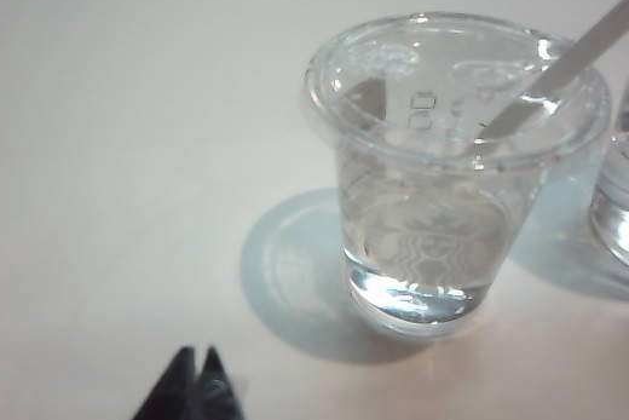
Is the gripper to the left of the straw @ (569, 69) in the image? yep
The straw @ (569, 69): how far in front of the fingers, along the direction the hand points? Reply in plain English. The straw @ (569, 69) lies ahead of the gripper tips, along the gripper axis, by 9.3 cm.
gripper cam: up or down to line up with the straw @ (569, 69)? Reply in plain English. To point right at the straw @ (569, 69), the image-frame shift for the gripper is up.
